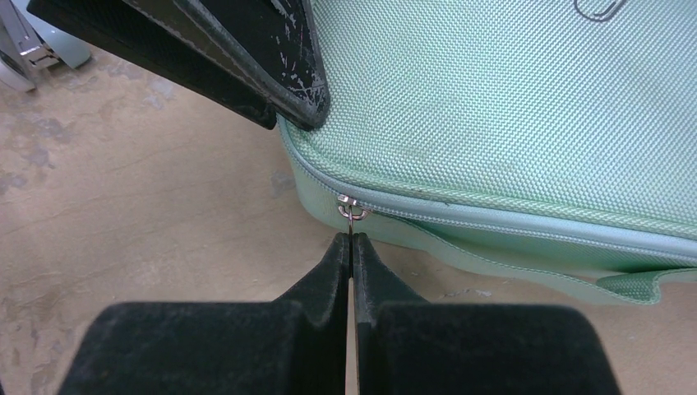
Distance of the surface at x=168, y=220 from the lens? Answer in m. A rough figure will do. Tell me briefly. Approximately 0.21 metres.
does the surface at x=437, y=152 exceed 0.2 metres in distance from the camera No
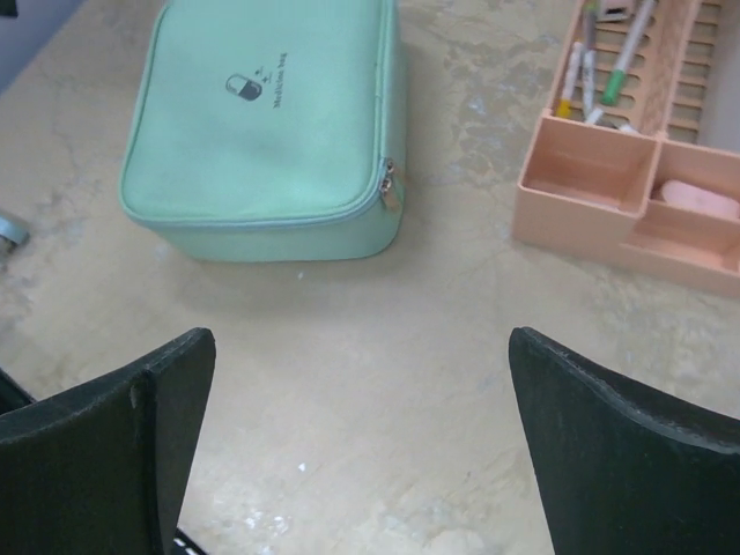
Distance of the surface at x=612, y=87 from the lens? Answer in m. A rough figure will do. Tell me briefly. Approximately 0.45 metres.
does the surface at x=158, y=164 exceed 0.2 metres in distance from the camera Yes
